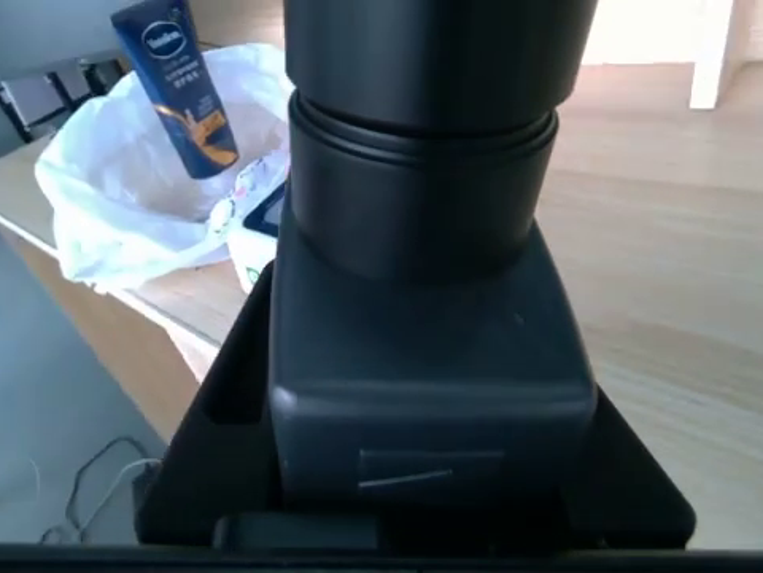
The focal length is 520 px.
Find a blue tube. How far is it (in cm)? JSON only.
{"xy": [154, 31], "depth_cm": 46.0}
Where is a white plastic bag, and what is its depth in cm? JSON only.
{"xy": [134, 229], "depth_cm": 43.6}
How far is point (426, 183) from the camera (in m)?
0.062
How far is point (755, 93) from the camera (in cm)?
43.6
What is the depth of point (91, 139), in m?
0.511
